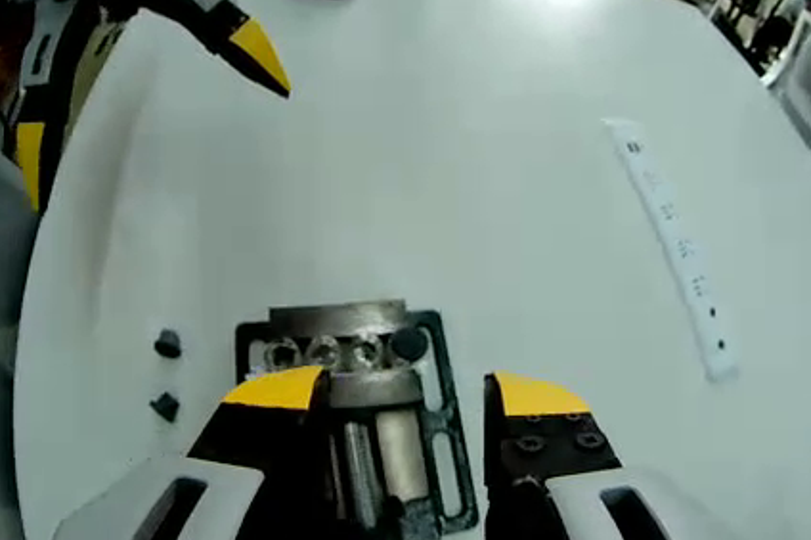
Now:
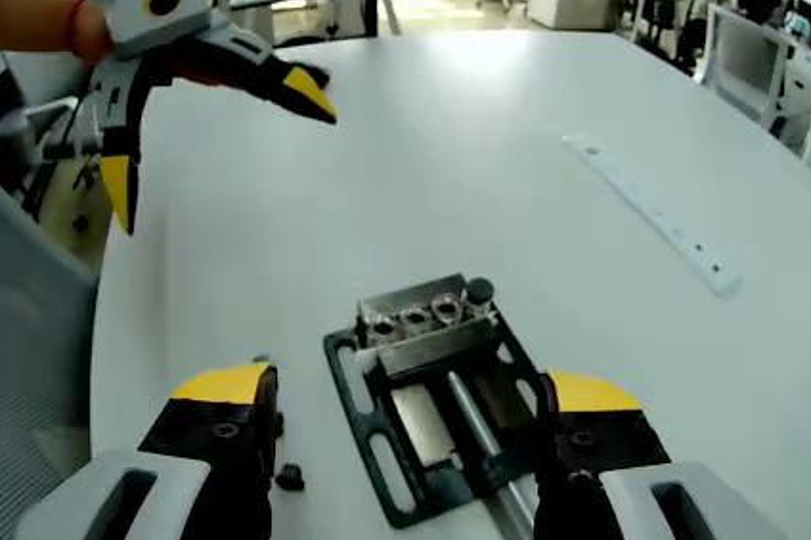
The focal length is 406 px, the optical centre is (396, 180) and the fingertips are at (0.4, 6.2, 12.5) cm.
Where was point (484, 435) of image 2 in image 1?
[365, 504]
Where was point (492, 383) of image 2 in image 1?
[399, 442]
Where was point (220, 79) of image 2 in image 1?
[176, 18]
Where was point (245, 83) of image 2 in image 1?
[196, 29]
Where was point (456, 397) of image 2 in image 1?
[348, 451]
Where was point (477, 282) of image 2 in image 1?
[413, 327]
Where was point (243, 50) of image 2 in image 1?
out of view
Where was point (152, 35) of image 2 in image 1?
out of view
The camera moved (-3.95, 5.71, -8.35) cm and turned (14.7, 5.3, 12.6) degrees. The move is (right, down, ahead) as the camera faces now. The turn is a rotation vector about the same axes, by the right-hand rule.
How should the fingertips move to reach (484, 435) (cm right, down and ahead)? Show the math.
Match in image 1: (365, 504)
Lens distortion: too large to triangulate
Estimated depth ≈ 19.7 cm
Right of the camera ≈ 5.1 cm
Down from the camera ≈ 14.7 cm
From the fingertips = (right, down, depth) − fingertips = (5.1, 14.7, 19.7) − (0.4, 6.2, 12.5) = (4.7, 8.5, 7.2) cm
If I closed now, would that point be between the fingertips? no
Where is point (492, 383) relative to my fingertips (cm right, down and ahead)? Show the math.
Match in image 1: (399, 442)
Lens distortion: too large to triangulate
Estimated depth ≈ 23.4 cm
Right of the camera ≈ 6.2 cm
Down from the camera ≈ 13.1 cm
From the fingertips = (right, down, depth) − fingertips = (6.2, 13.1, 23.4) − (0.4, 6.2, 12.5) = (5.8, 6.9, 10.9) cm
If I closed now, would that point be between the fingertips? no
